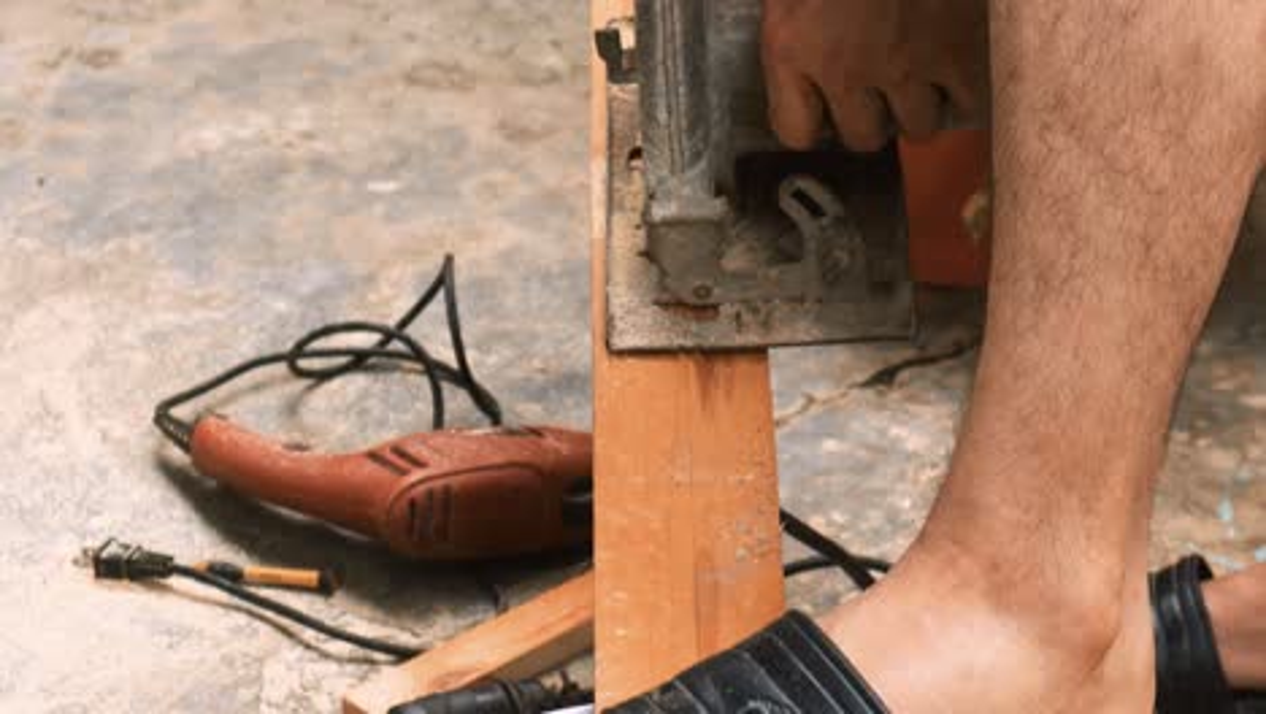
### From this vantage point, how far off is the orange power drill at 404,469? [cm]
134.1 cm.

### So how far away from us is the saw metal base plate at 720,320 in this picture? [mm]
1192 mm.

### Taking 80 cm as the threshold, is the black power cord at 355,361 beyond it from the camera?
Yes.

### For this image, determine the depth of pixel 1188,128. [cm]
95.5 cm.

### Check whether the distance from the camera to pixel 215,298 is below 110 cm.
No.

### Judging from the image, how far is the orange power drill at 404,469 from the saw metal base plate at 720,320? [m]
0.224 m.

